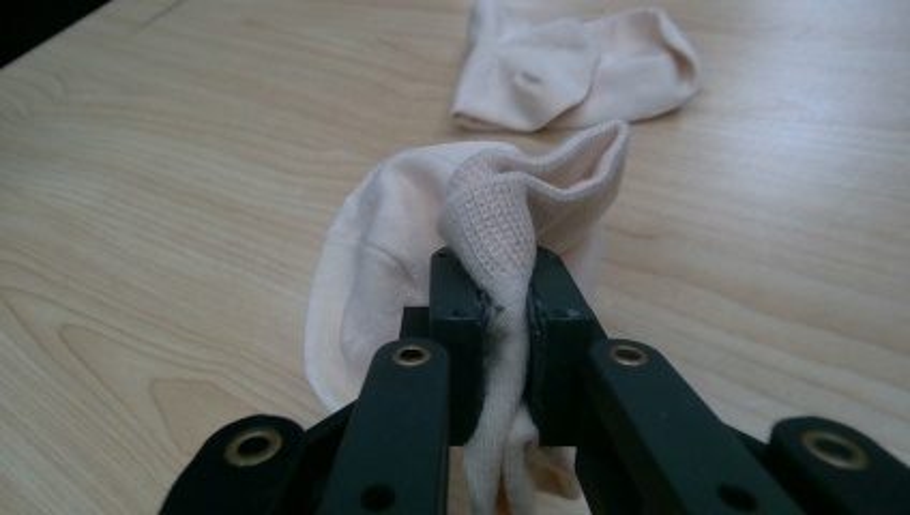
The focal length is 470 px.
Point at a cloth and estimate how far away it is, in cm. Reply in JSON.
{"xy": [563, 74], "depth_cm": 21.4}
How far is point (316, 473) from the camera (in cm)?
6.1
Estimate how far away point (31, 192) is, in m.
0.253
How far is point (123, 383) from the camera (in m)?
0.173
